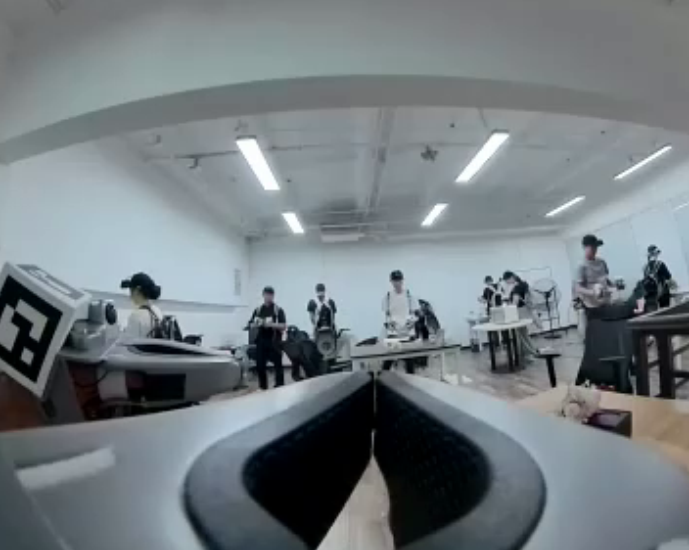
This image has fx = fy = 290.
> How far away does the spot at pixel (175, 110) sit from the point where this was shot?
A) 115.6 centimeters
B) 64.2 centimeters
A) 115.6 centimeters
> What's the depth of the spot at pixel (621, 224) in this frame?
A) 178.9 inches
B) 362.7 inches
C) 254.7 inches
A) 178.9 inches
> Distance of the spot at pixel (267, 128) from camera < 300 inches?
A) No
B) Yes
B) Yes
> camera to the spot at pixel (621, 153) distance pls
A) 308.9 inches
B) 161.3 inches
B) 161.3 inches
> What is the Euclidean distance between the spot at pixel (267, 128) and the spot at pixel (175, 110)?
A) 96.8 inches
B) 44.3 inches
A) 96.8 inches
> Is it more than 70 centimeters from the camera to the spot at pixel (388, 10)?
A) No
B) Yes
B) Yes
